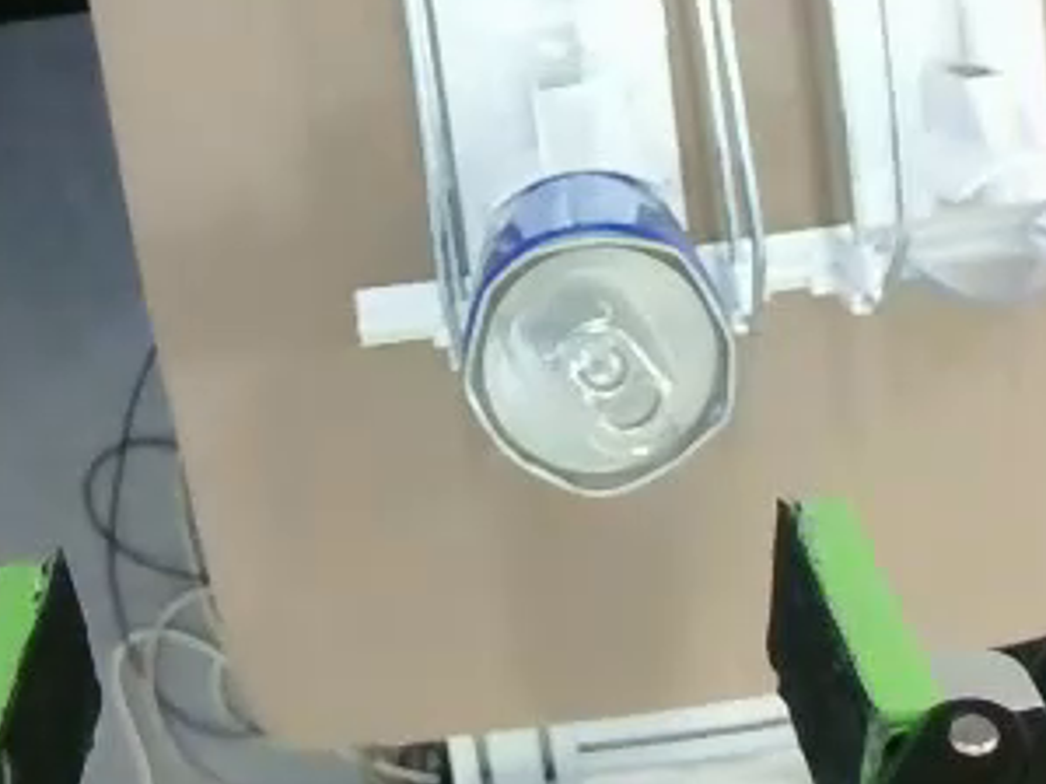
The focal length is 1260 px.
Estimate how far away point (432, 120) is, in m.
0.36
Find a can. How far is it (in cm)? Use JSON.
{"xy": [599, 348], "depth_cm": 23.4}
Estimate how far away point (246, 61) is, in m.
0.37
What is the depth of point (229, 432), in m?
0.39
